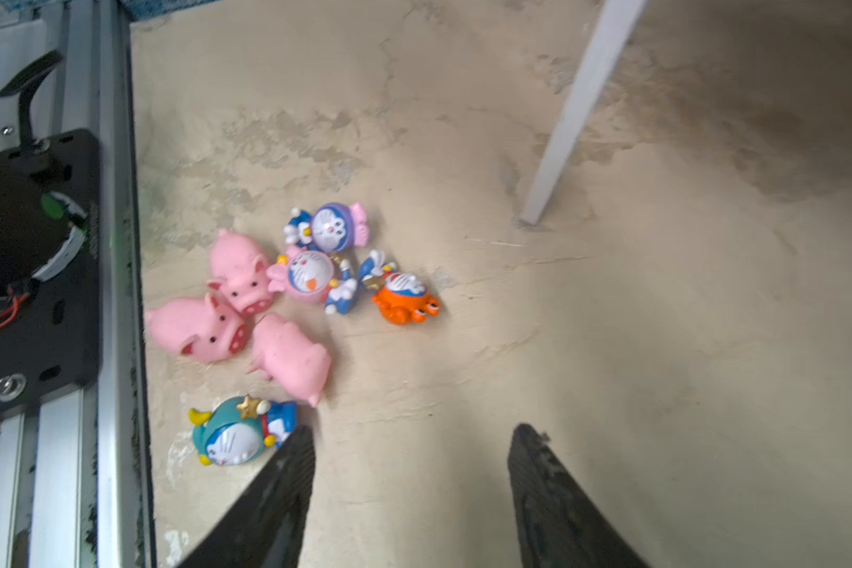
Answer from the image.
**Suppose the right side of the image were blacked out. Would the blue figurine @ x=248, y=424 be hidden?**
no

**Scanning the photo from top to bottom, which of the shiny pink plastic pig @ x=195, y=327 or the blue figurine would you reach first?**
the shiny pink plastic pig

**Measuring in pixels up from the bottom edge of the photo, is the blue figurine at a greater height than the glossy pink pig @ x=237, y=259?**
no

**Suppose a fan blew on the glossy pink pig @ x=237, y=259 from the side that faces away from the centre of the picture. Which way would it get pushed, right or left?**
right

